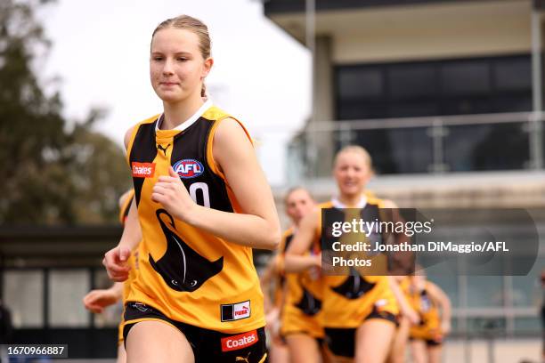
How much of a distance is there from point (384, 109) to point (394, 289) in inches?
1624

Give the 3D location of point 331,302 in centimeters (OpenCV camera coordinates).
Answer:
(44, 89, 1662)

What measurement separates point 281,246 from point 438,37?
118 feet

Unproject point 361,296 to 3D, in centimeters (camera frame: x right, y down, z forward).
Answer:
(65, 83, 1628)

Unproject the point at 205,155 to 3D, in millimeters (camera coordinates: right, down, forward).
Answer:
(-270, -105, 9070)

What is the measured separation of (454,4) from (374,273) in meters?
41.6

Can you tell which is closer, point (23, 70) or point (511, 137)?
point (511, 137)

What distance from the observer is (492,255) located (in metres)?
10.3

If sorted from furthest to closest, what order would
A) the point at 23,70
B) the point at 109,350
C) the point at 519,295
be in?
the point at 23,70 → the point at 519,295 → the point at 109,350

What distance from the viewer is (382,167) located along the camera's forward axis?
47.9 m

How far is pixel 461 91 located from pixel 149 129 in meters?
48.0

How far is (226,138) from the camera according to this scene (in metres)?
9.07

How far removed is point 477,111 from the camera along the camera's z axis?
2251 inches

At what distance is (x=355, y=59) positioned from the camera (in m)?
57.8

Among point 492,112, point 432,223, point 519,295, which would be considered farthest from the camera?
point 492,112

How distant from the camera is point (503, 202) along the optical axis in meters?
46.6

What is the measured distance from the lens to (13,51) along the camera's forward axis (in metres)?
79.8

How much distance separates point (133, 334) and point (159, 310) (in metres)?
0.17

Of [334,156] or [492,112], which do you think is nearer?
[334,156]

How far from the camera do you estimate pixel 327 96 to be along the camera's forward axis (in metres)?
58.2

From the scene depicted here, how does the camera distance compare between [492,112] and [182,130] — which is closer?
[182,130]

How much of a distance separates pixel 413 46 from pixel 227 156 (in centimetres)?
4810

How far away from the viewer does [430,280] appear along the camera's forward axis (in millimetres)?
33219
